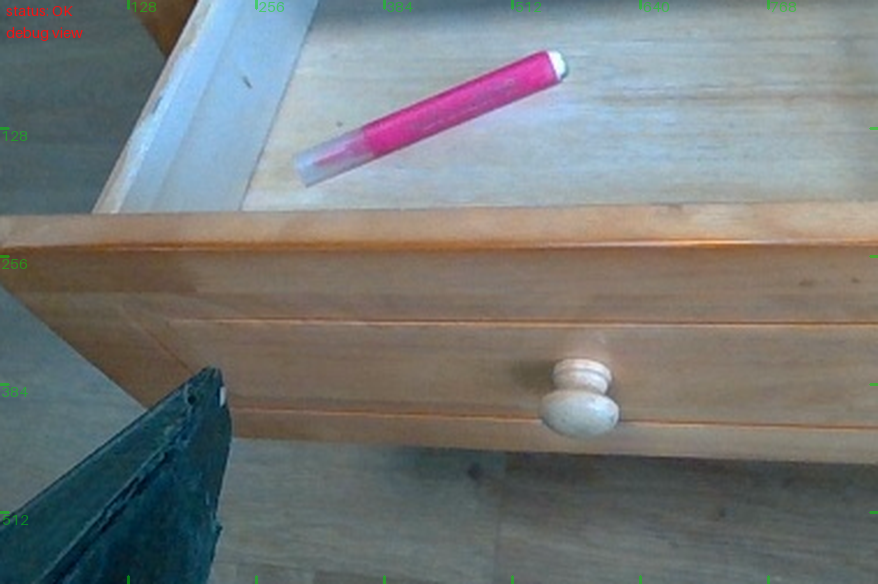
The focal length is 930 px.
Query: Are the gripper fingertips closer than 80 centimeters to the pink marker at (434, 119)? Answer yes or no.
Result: yes
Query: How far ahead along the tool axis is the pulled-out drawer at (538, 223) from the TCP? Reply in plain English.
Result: Around 13.3 centimeters to go.
